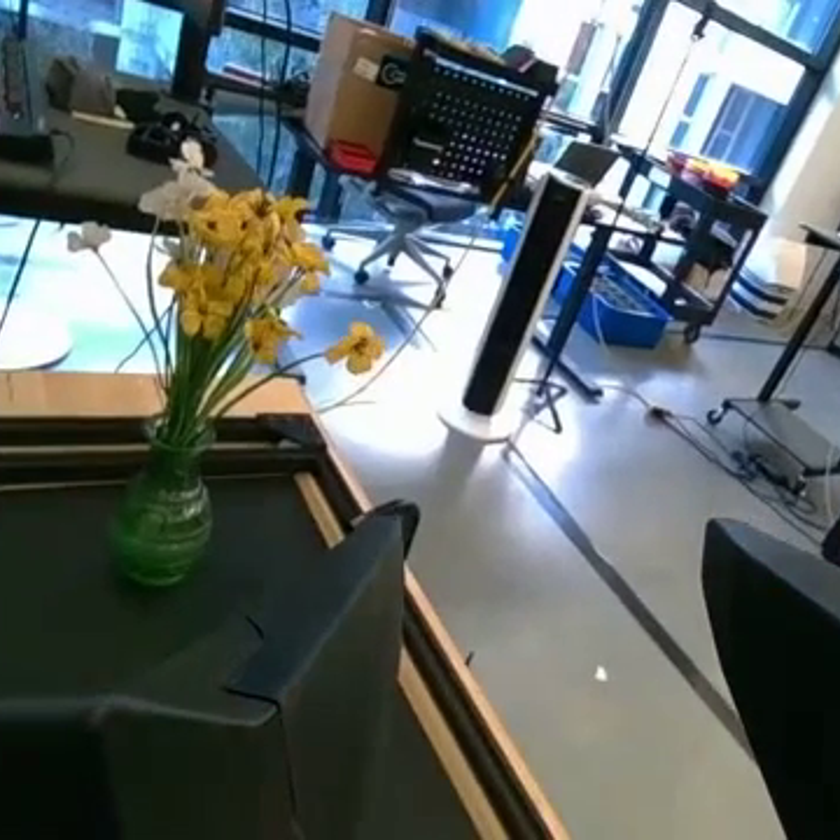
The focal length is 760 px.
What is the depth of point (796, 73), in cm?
466.7
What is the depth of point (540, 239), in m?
2.509
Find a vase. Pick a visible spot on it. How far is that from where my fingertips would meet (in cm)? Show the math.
Where the fingertips would meet: at (576, 547), depth: about 10.9 cm
Vase: at (164, 521), depth: about 56.0 cm
Ahead = object depth - fingertip depth = 56.0 - 10.9 = 45.1 cm
Right of the fingertips: about -26.2 cm
Down from the fingertips: about 5.8 cm
Distance = sqrt(ahead^2 + right^2 + down^2) = sqrt(45.1^2 + (-26.2)^2 + 5.8^2) = 52.5 cm
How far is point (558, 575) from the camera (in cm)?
225.8
